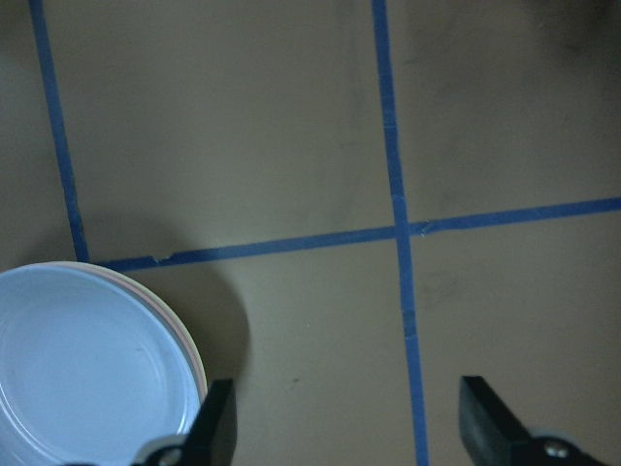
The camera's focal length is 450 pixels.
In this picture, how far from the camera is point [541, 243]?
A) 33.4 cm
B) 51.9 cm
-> A)
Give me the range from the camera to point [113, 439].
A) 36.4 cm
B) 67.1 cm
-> A)
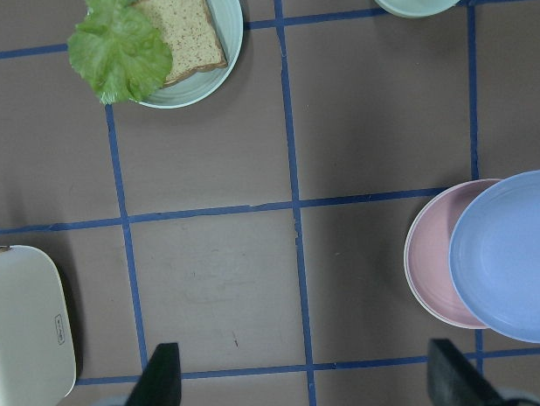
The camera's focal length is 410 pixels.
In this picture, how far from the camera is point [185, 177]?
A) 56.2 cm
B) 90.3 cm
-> A)
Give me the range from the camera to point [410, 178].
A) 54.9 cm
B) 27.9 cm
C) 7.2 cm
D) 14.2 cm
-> A)
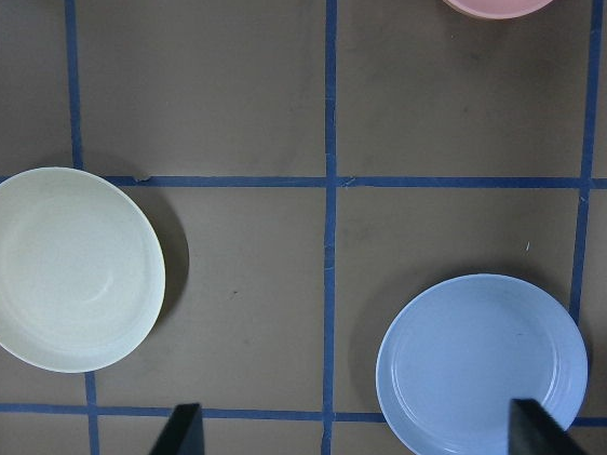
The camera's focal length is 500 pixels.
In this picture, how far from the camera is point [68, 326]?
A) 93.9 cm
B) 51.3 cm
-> B)
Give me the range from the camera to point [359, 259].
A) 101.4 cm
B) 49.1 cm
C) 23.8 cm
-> B)
